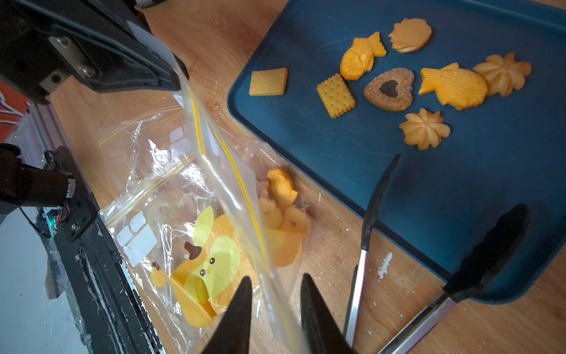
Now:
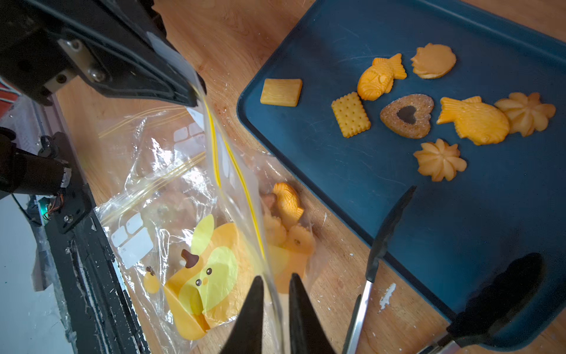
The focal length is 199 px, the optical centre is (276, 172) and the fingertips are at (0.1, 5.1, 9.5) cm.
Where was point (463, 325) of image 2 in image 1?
[458, 281]
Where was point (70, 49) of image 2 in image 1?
[60, 46]
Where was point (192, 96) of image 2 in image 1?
[174, 79]
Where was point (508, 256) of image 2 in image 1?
[496, 212]
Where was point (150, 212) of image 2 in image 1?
[152, 210]
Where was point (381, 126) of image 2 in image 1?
[366, 103]
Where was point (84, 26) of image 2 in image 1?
[69, 20]
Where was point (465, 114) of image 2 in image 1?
[444, 81]
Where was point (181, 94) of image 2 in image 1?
[164, 79]
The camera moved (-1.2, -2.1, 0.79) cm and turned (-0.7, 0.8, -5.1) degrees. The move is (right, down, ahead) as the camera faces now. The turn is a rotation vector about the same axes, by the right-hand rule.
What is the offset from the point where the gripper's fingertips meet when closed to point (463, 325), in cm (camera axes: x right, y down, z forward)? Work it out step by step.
In image 1: (458, 281)
Lens distortion: small, but non-square pixels can throw off triangulation
Estimated depth ≈ 17.3 cm
Right of the camera ≈ 16.4 cm
Down from the camera ≈ 12.4 cm
From the fingertips = (right, down, depth) - fingertips = (16.4, 12.4, 17.3) - (0.1, 5.1, 9.5) = (16.3, 7.3, 7.8) cm
Between the fingers? no
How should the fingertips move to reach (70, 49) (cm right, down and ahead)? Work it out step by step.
In image 1: (60, 46)
Lens distortion: small
Without the rotation = (60, 46) rotated by (0.7, -0.8, 5.1) degrees = (65, 21)
Disparity in y = 21 - 49 = -28 px
Pixels from centre = 21 - 172 = -151 px
Depth = (focal length · move down - pixels from centre · move ahead) / disparity = (199 · (-2.1) - (-151) · 0.79) / (-28) = (-417.9 - (-119.29)) / (-28) = -298.61 / (-28) = 10.7 cm
Right of the camera ≈ -11.2 cm
Down from the camera ≈ -6.2 cm
From the fingertips = (right, down, depth) - fingertips = (-11.2, -6.2, 10.7) - (0.1, 5.1, 9.5) = (-11.3, -11.3, 1.2) cm
Between the fingers? no
